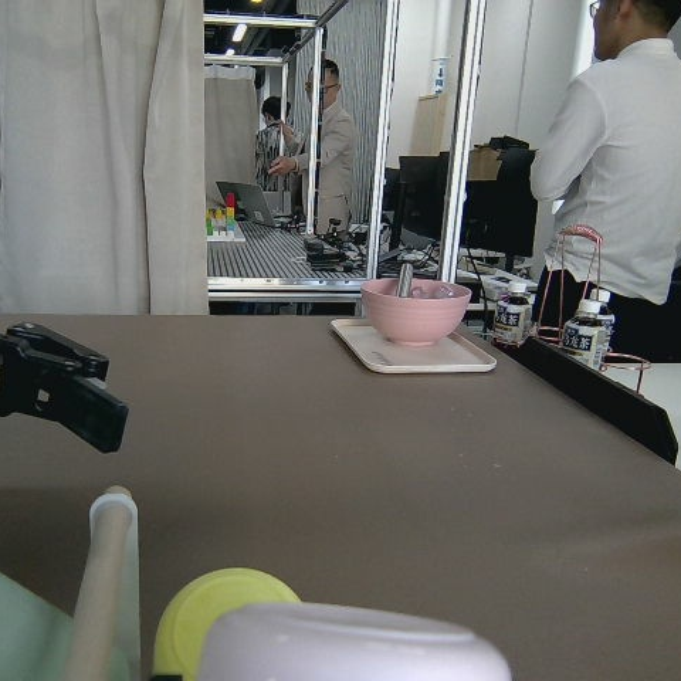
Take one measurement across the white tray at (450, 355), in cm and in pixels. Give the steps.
True span ≈ 26.2 cm
Edges: (345, 342), (495, 363)
Span in the image = sqrt((495 - 345)^2 + (363 - 342)^2) = 151 px
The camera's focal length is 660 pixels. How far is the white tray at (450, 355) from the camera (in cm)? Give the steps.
Distance from the camera = focal length * true span / span in the image = 660 * 26.2 / 151 = 114.5 cm
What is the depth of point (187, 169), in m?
1.873
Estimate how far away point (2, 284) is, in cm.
196.9
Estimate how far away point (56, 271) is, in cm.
192.7
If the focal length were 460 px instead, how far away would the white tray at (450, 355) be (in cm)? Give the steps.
Distance from the camera = focal length * true span / span in the image = 460 * 26.2 / 151 = 79.8 cm
